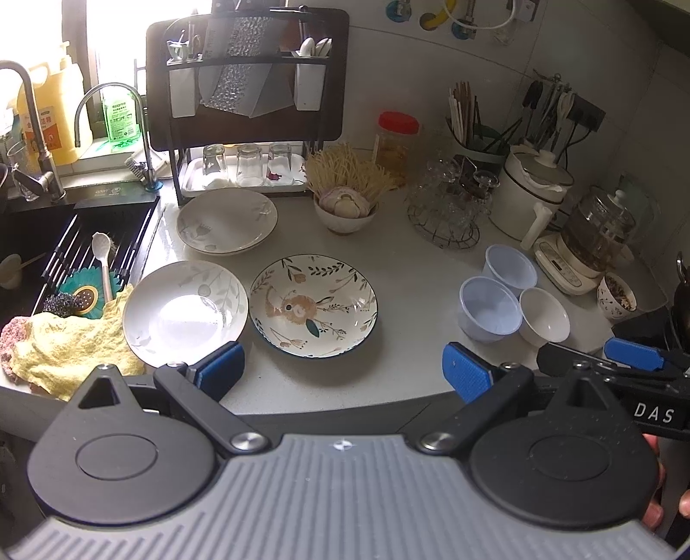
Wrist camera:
depth from camera for the flower-patterned plate at (314, 305)
In centimetres, please. Tell me briefly. Answer: Close to 47.9 cm.
Give the depth of the spot at (416, 148) relative to the camera. In centimetres, please. Tell me briefly. Answer: 71.8 cm or so.
What's the additional depth of the cooker at (533, 194) compared with the white bowl at (544, 315)? In centimetres, please. Tell me briefly. Answer: Something like 8.1 cm.
Find the real distance, not the image one, between the white plate at (186, 311) and the kettle at (600, 233). In centimetres, please. Answer in a sentence. Answer: The distance is about 81.7 cm.
Depth of the white plate at (186, 311) from the viewer? In centimetres, please. Tell me briefly. Answer: Somewhere near 43.8 cm.
